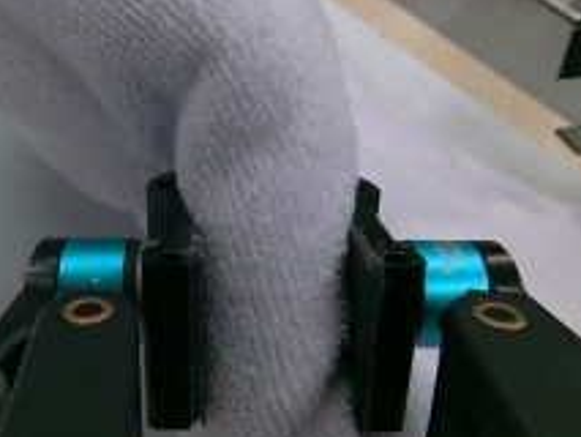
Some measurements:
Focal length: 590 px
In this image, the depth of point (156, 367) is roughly 7.9 centimeters.
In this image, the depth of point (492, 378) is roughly 6.5 centimeters.
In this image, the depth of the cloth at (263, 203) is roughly 8.4 centimeters.
